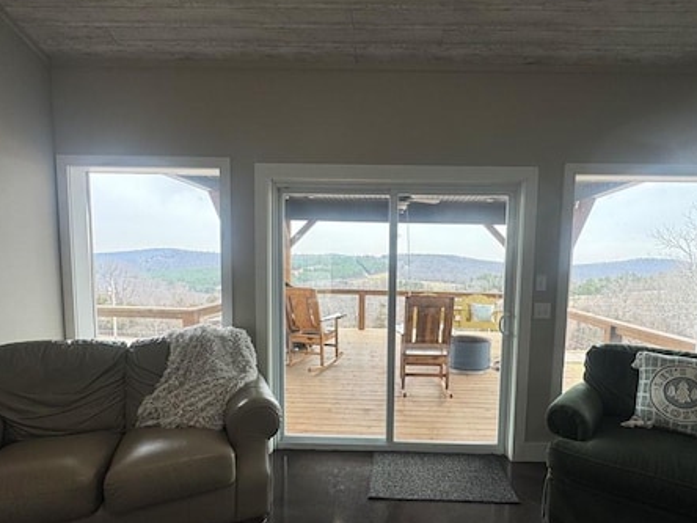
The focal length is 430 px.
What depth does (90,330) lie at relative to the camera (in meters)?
3.23

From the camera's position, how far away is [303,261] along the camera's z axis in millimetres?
3098

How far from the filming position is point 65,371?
2.42 meters

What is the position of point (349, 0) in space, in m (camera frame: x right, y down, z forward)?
(0.02, -1.38, 2.47)

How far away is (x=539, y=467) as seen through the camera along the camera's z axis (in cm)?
269

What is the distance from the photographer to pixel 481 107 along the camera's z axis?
9.21 feet

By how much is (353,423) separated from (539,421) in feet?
4.34

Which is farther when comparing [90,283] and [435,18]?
[90,283]

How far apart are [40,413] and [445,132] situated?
2.78 metres

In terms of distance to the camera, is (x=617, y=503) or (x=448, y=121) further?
(x=448, y=121)

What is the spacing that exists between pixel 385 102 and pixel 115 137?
69.5 inches

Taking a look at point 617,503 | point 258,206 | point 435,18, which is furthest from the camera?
point 258,206

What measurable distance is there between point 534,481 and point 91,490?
2386 mm

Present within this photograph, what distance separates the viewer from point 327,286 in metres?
3.09

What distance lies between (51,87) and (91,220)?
85cm

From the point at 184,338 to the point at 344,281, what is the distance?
1.09 m

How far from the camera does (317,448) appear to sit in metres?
3.02

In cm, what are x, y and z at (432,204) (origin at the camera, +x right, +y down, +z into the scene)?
(59, -37, 294)

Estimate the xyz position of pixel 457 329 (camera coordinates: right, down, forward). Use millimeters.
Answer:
(797, 493, 3001)

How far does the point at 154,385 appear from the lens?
247 cm

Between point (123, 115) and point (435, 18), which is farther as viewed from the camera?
point (123, 115)

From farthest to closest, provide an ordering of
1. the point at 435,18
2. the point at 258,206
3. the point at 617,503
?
the point at 258,206
the point at 435,18
the point at 617,503

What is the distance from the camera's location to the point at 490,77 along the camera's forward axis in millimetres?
2796
